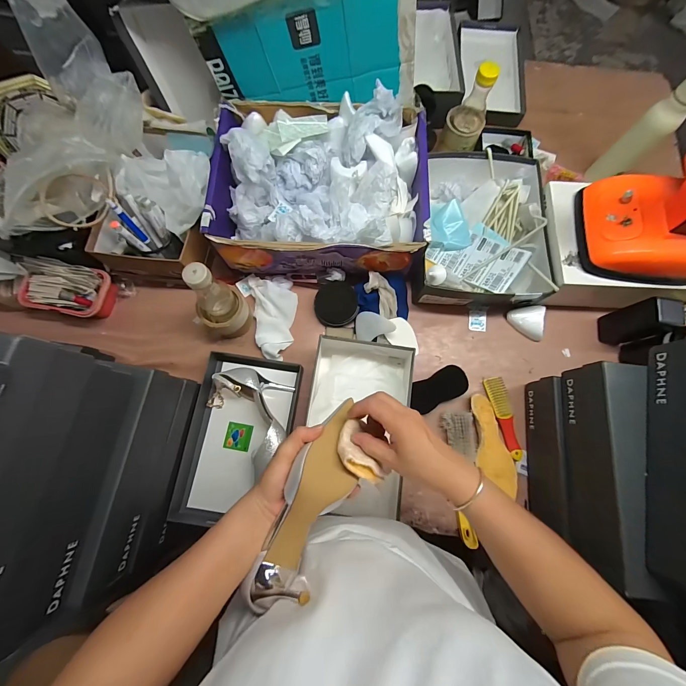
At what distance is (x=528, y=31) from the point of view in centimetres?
167.8

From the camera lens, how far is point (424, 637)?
22.2cm

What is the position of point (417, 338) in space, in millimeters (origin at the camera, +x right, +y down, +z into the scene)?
(157, -10, 653)

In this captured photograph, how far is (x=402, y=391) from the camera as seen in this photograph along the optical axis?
1.985 feet

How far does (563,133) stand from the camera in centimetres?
79.6

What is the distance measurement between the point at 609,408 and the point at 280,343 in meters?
0.550

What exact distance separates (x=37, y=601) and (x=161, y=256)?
53.7 centimetres

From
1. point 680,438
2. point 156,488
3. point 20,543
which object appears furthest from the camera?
point 156,488

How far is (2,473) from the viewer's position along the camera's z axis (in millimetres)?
271

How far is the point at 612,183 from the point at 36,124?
1.086m

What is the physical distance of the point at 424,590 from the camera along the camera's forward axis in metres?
0.281

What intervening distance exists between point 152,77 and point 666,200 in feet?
3.073

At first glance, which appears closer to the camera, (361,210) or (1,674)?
(1,674)

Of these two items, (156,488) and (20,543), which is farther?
(156,488)

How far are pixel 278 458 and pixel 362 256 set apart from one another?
40.0 centimetres

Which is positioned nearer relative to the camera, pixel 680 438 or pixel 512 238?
pixel 680 438

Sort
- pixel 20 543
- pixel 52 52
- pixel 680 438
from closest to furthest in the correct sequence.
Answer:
pixel 20 543 < pixel 680 438 < pixel 52 52

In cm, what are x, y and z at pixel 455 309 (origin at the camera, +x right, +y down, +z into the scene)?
(24.3, -7.3, 66.4)

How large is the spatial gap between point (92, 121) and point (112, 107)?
4.6cm

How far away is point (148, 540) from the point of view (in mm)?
498

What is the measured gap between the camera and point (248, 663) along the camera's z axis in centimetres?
21.9

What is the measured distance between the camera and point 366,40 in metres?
0.518

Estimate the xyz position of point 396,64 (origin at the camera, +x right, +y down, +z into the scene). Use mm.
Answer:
(95, -493, 545)
